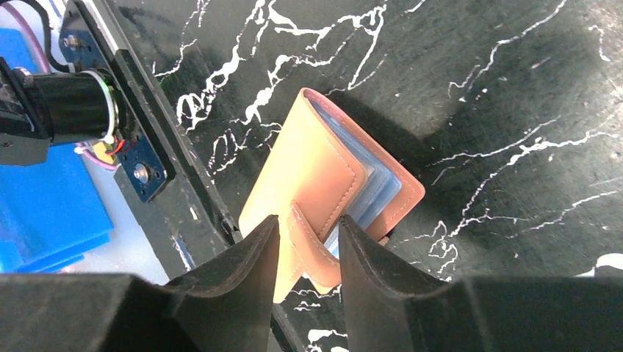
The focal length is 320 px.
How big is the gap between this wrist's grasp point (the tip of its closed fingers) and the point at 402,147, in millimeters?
60

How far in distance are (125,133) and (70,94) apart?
55 mm

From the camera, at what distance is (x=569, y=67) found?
11.6cm

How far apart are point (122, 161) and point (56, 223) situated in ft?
0.392

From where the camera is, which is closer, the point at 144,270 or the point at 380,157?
the point at 380,157

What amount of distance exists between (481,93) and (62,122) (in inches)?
12.05

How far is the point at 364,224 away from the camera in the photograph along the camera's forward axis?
0.523ft

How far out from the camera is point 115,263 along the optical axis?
43.5 centimetres

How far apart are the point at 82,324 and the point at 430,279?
0.069 meters

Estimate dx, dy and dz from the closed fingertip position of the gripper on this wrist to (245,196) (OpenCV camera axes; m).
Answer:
(-0.048, -0.006, 0.089)

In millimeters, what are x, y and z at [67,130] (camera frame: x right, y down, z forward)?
(-206, -41, 265)

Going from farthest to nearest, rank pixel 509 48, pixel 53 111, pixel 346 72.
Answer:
pixel 53 111
pixel 346 72
pixel 509 48

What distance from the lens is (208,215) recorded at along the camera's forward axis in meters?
0.283

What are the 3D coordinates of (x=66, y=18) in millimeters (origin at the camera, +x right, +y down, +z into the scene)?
(-245, -160, 314)

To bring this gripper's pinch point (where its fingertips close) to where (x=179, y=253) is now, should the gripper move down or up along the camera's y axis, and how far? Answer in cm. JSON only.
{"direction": "down", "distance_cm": 5.6}

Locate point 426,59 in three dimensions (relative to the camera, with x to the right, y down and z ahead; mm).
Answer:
(51, -54, 142)

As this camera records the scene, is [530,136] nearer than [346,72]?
Yes

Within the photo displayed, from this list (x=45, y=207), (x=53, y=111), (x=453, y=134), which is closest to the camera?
(x=453, y=134)

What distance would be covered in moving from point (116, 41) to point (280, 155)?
0.228m

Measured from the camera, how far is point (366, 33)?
0.506ft

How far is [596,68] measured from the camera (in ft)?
0.366

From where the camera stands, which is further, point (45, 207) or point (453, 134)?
point (45, 207)

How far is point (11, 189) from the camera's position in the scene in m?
0.338

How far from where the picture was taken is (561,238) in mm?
131

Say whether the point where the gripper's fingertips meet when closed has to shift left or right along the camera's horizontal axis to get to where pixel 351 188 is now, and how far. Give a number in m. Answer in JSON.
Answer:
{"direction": "right", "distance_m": 0.019}

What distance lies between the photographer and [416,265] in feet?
0.569

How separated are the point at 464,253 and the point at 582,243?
0.151 ft
